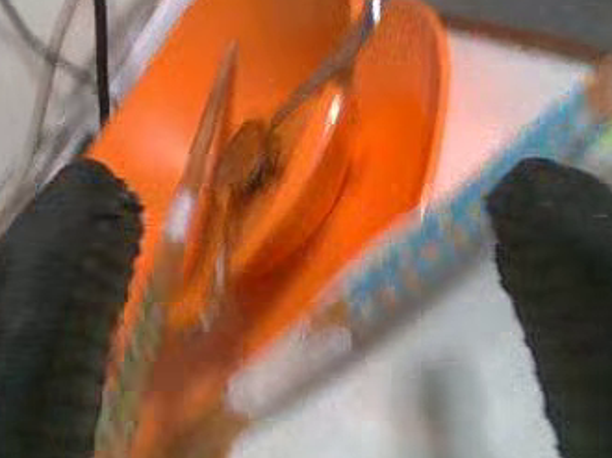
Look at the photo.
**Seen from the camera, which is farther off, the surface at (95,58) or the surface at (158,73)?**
surface at (95,58)

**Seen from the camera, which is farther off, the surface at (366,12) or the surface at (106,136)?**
surface at (106,136)

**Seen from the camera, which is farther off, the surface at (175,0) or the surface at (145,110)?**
surface at (175,0)

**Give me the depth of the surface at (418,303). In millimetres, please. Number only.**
190

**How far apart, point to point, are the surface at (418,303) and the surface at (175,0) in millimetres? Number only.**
380

